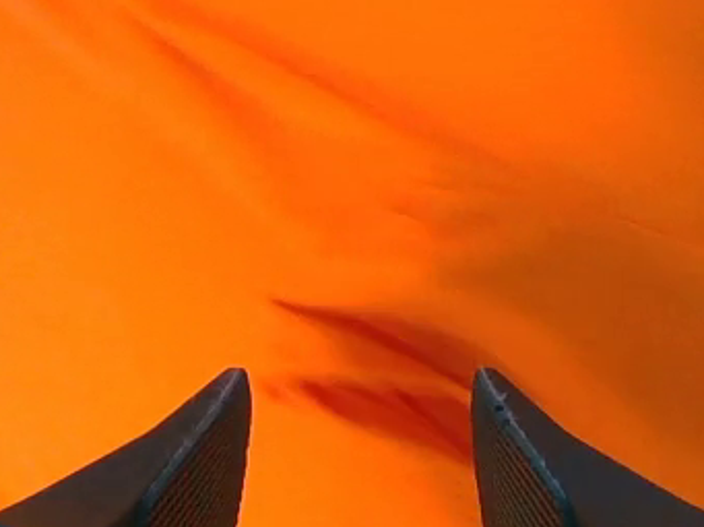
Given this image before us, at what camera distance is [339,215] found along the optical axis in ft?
0.722

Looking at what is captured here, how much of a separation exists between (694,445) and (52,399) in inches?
8.89

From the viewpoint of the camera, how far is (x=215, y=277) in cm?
24.8

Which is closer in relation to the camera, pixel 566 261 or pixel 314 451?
pixel 566 261

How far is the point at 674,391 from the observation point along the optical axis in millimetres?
176

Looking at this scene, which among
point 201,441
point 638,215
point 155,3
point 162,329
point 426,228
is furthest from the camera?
point 162,329

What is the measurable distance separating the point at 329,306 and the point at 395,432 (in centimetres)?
3.9

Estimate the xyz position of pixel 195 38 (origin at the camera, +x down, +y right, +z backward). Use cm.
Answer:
(-6.4, -4.5, -23.5)

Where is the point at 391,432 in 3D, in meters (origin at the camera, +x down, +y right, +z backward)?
(0.047, 0.011, -0.225)

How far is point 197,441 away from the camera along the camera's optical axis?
0.347 ft

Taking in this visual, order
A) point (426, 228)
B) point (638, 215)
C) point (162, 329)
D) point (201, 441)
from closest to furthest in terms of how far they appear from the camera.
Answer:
point (201, 441) < point (638, 215) < point (426, 228) < point (162, 329)

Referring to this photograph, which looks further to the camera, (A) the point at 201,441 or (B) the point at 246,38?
(B) the point at 246,38

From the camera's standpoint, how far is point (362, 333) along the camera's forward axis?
0.223m

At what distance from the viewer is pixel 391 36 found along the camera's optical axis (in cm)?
20.2

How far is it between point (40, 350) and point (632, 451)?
8.42 inches

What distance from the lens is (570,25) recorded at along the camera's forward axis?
0.179m

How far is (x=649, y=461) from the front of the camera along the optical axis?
0.595 feet

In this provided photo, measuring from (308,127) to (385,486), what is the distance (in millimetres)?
103

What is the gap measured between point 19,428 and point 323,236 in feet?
0.553

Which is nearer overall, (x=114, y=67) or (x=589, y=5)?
(x=589, y=5)

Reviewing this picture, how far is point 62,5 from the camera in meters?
0.260

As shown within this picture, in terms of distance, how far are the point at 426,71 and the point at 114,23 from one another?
107mm

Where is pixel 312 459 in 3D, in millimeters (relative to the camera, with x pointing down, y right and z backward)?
(59, -12, -242)
